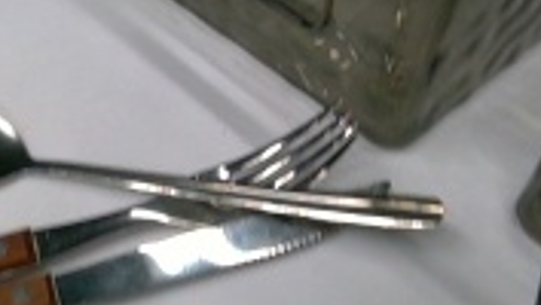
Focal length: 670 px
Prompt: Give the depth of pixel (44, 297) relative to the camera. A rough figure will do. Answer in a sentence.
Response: From where the picture was taken, pixel (44, 297) is about 0.18m away.

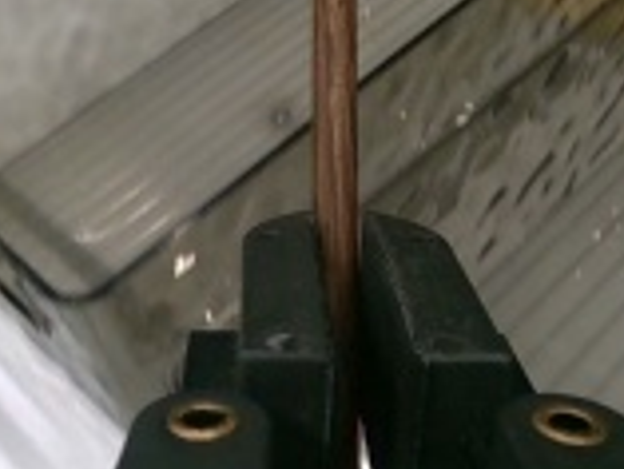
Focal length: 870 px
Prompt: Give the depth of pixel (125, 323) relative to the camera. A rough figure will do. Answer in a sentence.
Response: From where the picture was taken, pixel (125, 323) is about 0.21m away.

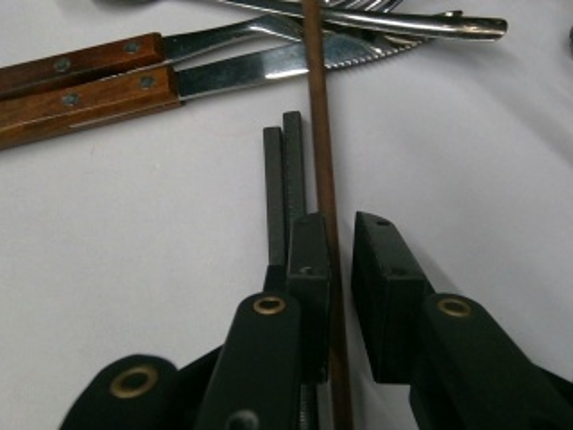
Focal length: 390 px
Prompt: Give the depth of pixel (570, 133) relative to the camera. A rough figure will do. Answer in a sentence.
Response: From where the picture was taken, pixel (570, 133) is about 0.12m away.

